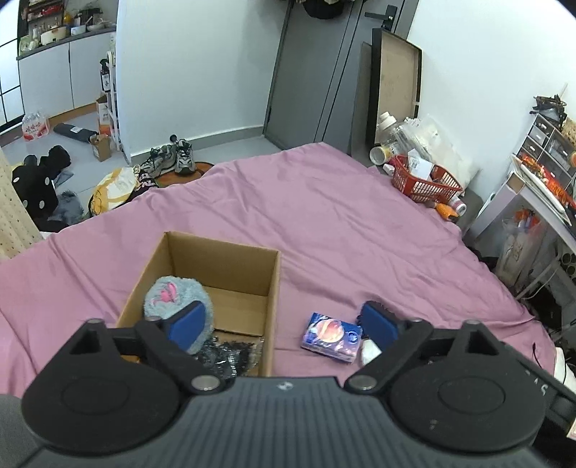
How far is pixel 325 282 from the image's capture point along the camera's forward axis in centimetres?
40.2

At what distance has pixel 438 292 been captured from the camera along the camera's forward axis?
429 mm

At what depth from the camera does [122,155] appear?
130.4 centimetres

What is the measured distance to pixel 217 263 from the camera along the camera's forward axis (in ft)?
1.133

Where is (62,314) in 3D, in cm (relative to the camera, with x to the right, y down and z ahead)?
(-33.0, 11.1, 28.6)

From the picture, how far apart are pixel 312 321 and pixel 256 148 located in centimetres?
147.0

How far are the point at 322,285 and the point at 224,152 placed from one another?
4.396 ft

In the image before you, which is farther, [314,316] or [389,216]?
[389,216]

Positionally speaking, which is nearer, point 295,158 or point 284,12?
point 295,158

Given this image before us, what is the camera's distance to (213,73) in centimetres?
121.6

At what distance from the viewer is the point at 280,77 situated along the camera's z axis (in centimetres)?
143.7

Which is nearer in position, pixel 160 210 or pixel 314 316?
pixel 314 316

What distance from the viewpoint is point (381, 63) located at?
26.03 inches

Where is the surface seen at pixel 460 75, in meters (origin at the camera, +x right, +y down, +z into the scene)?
(0.675, -0.631, 0.712)

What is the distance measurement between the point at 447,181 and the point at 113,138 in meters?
1.800

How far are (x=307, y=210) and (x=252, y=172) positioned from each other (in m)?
0.160

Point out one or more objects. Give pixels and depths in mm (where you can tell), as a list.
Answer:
- blue tissue pack (331, 337): 320 mm
- framed board (392, 86): 791 mm
- red plastic basket (423, 184): 620 mm
- pink bedsheet (324, 216): 525 mm
- white soft wad (369, 353)
- open cardboard box (223, 252): 333 mm

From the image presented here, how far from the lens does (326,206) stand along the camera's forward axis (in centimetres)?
54.6
